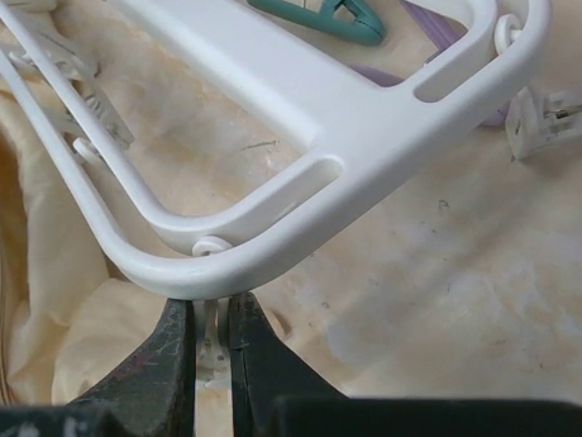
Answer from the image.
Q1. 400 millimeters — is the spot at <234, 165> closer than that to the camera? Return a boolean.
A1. True

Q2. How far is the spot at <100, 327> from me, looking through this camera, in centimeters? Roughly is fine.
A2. 23

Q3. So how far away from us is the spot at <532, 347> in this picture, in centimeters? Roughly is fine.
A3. 19

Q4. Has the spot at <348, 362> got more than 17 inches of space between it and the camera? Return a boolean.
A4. False

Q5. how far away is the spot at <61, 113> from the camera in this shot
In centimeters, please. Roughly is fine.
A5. 18

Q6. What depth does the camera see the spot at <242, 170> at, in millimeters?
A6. 250

